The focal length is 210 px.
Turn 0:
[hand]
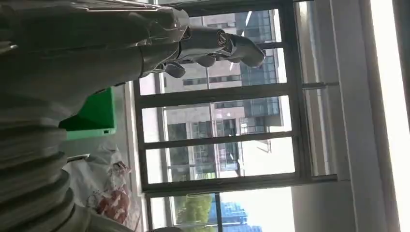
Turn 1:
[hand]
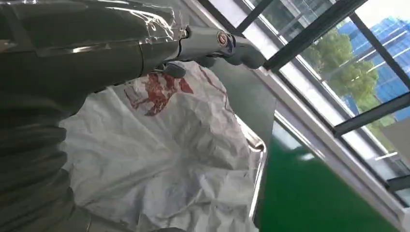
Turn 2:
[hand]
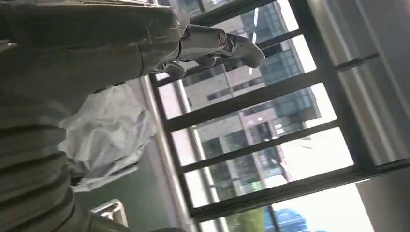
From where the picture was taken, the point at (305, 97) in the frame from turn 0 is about 2.39 metres away.
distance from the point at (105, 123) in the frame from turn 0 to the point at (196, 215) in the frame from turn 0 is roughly 2.50 metres
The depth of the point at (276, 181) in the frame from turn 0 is 2.51 metres.
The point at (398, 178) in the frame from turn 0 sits 1.48 metres from the camera.
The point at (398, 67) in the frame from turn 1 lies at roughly 2.06 metres from the camera.
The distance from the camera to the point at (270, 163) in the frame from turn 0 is 2.58 metres.
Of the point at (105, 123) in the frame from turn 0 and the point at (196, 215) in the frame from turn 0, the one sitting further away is the point at (196, 215) in the frame from turn 0.
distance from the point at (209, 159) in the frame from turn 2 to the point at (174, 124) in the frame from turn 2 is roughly 0.59 metres
